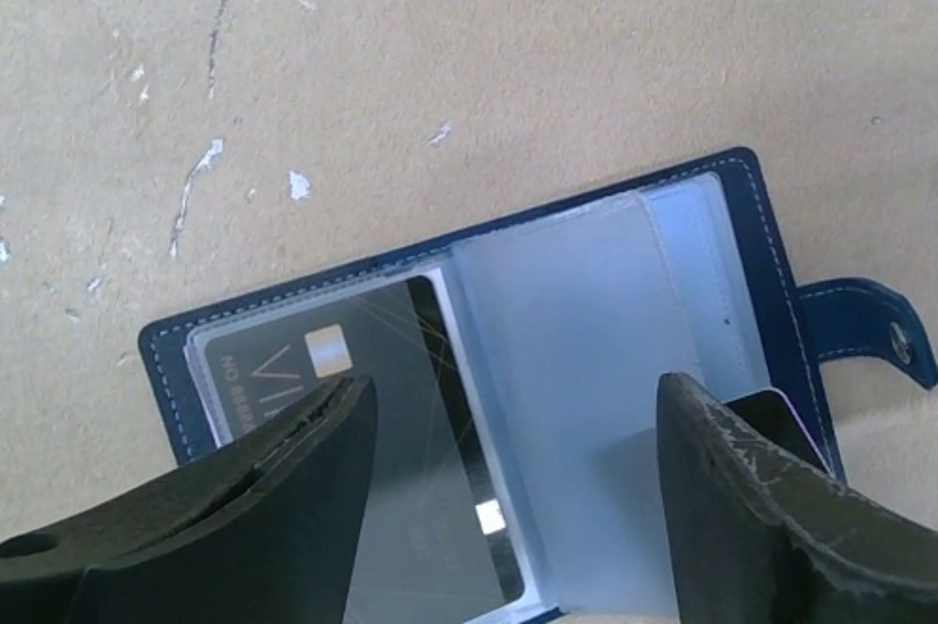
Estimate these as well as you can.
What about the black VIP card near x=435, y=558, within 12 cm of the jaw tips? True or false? true
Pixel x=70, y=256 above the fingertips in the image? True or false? true
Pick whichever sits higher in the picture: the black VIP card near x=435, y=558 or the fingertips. the fingertips
